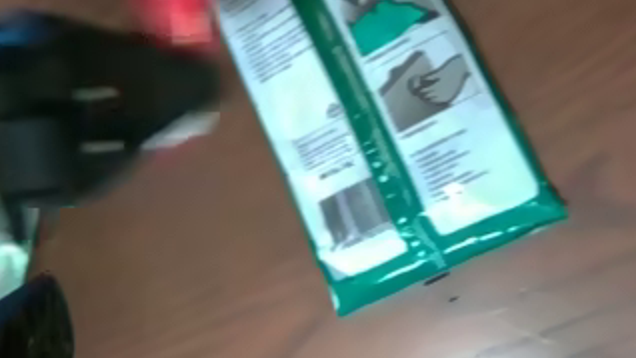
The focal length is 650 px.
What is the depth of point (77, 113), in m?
0.21
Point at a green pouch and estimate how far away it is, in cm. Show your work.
Location: (421, 189)
Endpoints: (249, 89), (443, 0)
Span in the image = sqrt((443 - 249)^2 + (89 - 0)^2) = 213 px
Real span ≈ 12.9 cm
Depth = focal length * real span / span in the image = 650 * 12.9 / 213 = 39.4 cm
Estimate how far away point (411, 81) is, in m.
0.36
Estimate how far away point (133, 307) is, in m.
0.43
